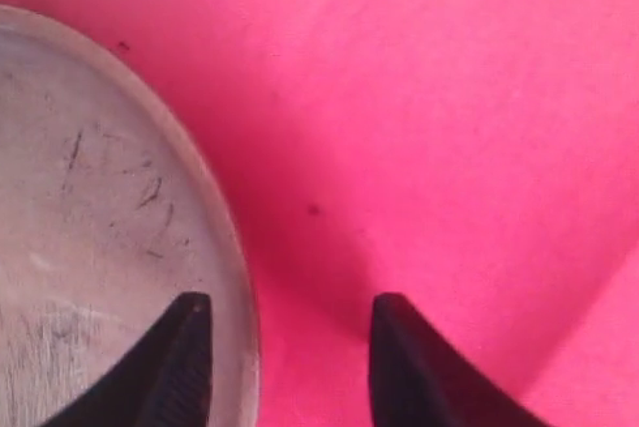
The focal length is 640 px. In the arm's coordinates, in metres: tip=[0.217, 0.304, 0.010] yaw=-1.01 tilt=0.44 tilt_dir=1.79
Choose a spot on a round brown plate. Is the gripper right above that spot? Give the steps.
Round brown plate: pixel (18, 252)
Where the gripper would land: (328, 305)
Error right in the picture ≈ -0.079 m
Error up in the picture ≈ 0.001 m
Picture right, in the arm's axes = (cos(yaw), sin(yaw)) = (cos(-1.01), sin(-1.01)) = (0.532, -0.847)
Picture up, in the arm's axes = (-sin(yaw), cos(yaw)) = (0.847, 0.532)
Move = error right × picture right + error up × picture up = -0.079 × (0.532, -0.847) + 0.001 × (0.847, 0.532) = (-0.041, 0.067) m
New position = tip + move = (0.217, 0.304) + (-0.041, 0.067) = (0.176, 0.371) m
Distance to move = √((-0.041)² + 0.067²) = 0.079 m
Lined up (within 0.02 m)? 0.079 ≥ 0.02, so no
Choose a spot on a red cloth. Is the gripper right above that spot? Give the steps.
Red cloth: pixel (460, 69)
Where the gripper would land: (328, 305)
Error right in the picture ≈ 0.023 m
Error up in the picture ≈ 0.050 m
Picture right, in the arm's axes = (cos(yaw), sin(yaw)) = (cos(-1.01), sin(-1.01)) = (0.532, -0.847)
Picture up, in the arm's axes = (-sin(yaw), cos(yaw)) = (0.847, 0.532)
Move = error right × picture right + error up × picture up = 0.023 × (0.532, -0.847) + 0.050 × (0.847, 0.532) = (0.055, 0.007) m
New position = tip + move = (0.217, 0.304) + (0.055, 0.007) = (0.272, 0.311) m
Distance to move = √(0.055² + 0.007²) = 0.055 m
Lined up (within 0.02 m)? 0.055 ≥ 0.02, so no
